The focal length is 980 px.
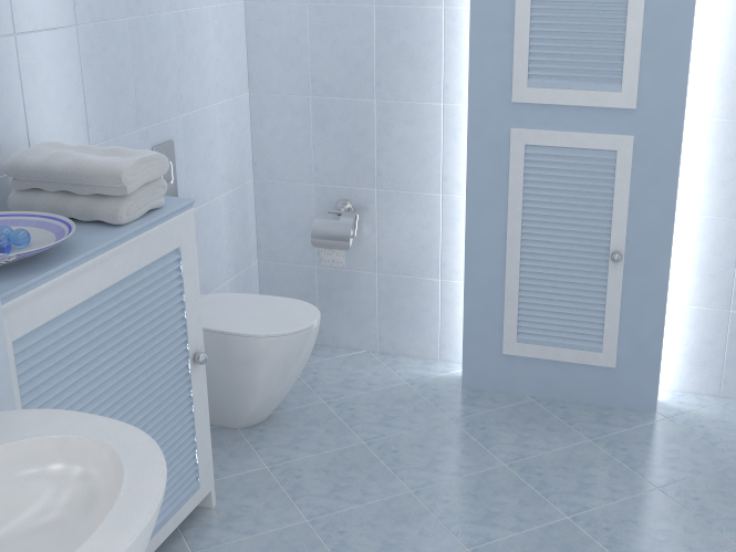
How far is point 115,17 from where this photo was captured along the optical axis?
2.89 meters

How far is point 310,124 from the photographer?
3.68 meters

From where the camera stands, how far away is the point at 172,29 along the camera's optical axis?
3.18 m

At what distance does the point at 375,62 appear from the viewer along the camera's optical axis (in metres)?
3.52

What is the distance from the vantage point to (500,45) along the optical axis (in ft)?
10.3

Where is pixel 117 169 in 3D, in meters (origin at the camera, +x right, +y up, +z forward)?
(-0.57, 0.24, 2.30)

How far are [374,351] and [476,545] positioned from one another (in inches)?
52.8

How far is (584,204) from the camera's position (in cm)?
322

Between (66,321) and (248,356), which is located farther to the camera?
(248,356)

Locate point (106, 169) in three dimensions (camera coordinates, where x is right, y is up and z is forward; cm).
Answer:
(-60, 24, 230)

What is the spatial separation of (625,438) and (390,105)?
143cm

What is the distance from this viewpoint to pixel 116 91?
2.93 m

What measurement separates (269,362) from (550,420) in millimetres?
983

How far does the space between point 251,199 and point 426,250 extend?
2.35ft

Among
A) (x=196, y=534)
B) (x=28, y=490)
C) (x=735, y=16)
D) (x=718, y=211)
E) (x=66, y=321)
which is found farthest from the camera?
(x=718, y=211)

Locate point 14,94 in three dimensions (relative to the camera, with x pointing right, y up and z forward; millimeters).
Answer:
(-884, 456, 2522)

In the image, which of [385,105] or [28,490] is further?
[385,105]

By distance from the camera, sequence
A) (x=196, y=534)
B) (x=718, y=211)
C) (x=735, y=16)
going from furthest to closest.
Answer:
(x=718, y=211) → (x=735, y=16) → (x=196, y=534)

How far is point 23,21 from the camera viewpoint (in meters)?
2.52

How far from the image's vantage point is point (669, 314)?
3447 millimetres

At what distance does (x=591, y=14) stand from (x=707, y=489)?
1.50 m

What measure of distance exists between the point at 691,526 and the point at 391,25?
1.94 metres
